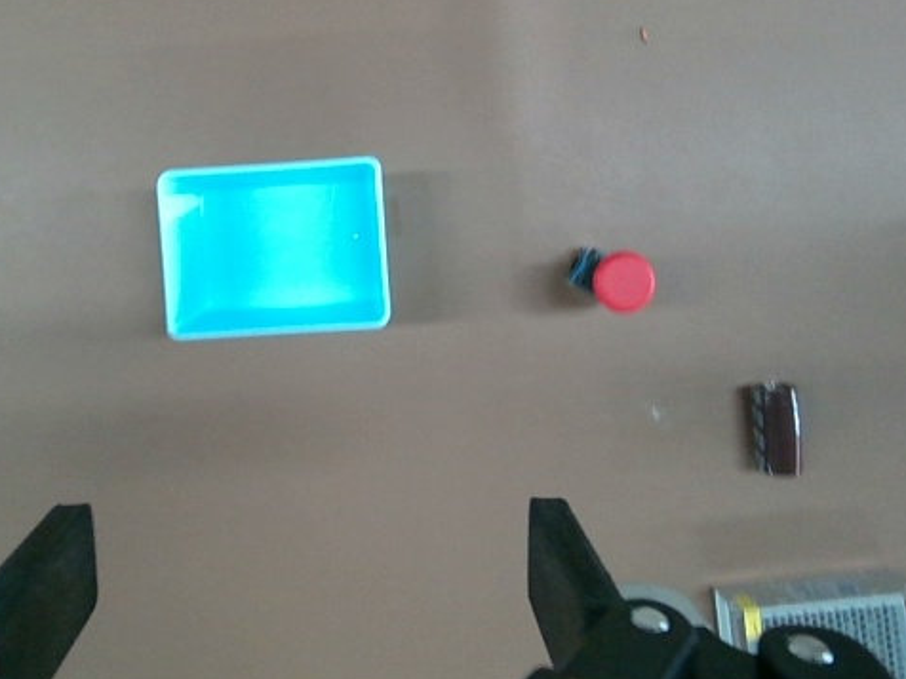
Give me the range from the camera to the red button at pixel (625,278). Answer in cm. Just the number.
45.6
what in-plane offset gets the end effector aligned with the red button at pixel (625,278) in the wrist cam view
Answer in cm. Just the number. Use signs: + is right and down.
(17.3, -1.3)
